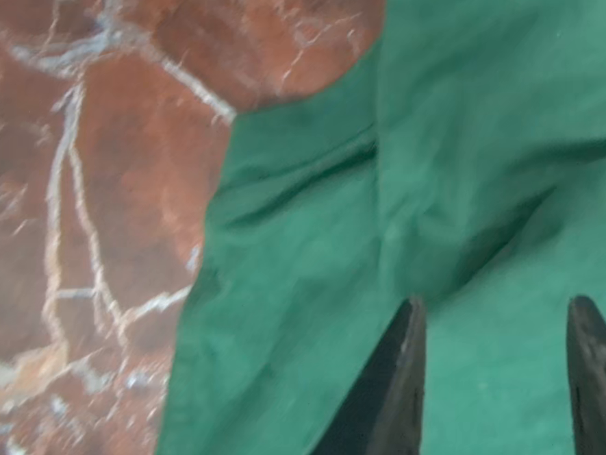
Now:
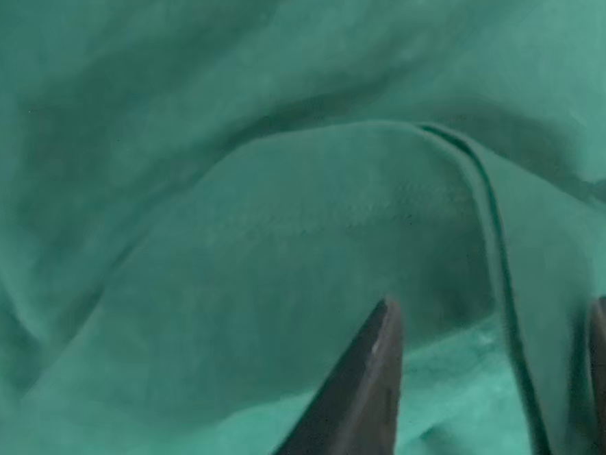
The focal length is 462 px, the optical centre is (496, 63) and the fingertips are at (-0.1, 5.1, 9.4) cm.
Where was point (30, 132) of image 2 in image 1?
[506, 109]
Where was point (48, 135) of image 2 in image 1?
[510, 114]
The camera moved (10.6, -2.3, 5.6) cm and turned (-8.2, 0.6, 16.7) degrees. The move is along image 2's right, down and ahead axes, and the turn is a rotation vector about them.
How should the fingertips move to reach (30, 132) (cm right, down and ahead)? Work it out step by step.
Match in image 1: (506, 109)
Lens distortion: small
Corrected for the turn = (506, 109) rotated by (8.2, -0.6, -16.7) degrees = (504, 40)
Parallax in x = 504 - 30 = 474 px
Pixels from centre = 504 - 496 = 8 px
Depth = (focal length * move right - pixels from centre * move ahead) / parallax = (462 * 10.6 - 8 * 5.6) / 474 = (4897.2 - 44.8) / 474 = 4852.4 / 474 = 10.2 cm
Right of the camera ≈ -10.4 cm
Down from the camera ≈ 1.4 cm
Offset = (right, down, depth) - fingertips = (-10.4, 1.4, 10.2) - (-0.1, 5.1, 9.4) = (-10.3, -3.7, 0.8) cm
Would closing now pinch that exact spot? no
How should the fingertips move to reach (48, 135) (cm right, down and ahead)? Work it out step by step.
Match in image 1: (510, 114)
Lens distortion: small
Corrected for the turn = (510, 114) rotated by (8.2, -0.6, -16.7) degrees = (510, 43)
Parallax in x = 510 - 48 = 462 px
Pixels from centre = 510 - 496 = 14 px
Depth = (focal length * move right - pixels from centre * move ahead) / parallax = (462 * 10.6 - 14 * 5.6) / 462 = (4897.2 - 78.4) / 462 = 4818.8 / 462 = 10.4 cm
Right of the camera = (x - centre x) * depth / focal length = (48 - 496) * 10.4 / 462 = -10.1 cm
Down from the camera = (y - centre y) * depth / focal length = (135 - 63) * 10.4 / 462 = 1.6 cm
Offset = (right, down, depth) - fingertips = (-10.1, 1.6, 10.4) - (-0.1, 5.1, 9.4) = (-10.0, -3.5, 1.0) cm
Would closing now pinch that exact spot? no
